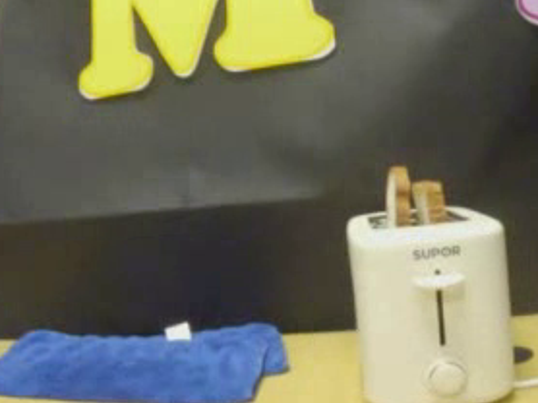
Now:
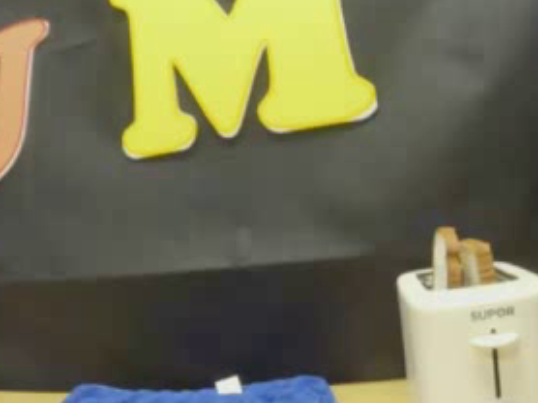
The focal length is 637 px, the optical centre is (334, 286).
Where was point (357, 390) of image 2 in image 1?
[308, 340]
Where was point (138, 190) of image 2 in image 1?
[93, 131]
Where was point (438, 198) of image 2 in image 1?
[394, 140]
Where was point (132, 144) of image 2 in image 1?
[88, 85]
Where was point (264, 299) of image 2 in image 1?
[214, 244]
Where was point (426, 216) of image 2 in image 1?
[381, 157]
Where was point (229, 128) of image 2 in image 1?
[185, 67]
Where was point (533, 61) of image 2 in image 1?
[497, 3]
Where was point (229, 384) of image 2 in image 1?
[178, 331]
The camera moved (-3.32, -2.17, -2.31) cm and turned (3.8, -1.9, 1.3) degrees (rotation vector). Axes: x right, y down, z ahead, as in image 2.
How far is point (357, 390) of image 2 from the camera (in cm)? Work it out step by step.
Same point in image 1: (308, 340)
Lens distortion: too large to triangulate
Estimated depth ~ 77.4 cm
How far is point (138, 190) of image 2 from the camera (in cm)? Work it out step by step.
Same point in image 1: (93, 131)
Lens distortion: too large to triangulate
Estimated depth ~ 83.5 cm
